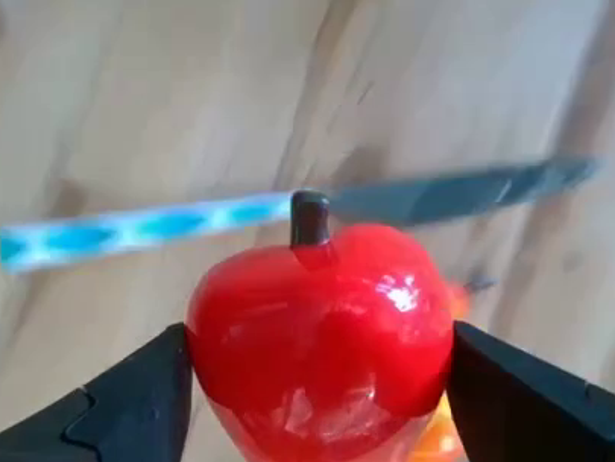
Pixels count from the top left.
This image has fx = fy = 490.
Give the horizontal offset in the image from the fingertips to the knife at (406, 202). That's 0.038 m right.
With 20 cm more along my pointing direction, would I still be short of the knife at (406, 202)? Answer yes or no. No
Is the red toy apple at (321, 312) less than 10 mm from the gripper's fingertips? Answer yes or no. No
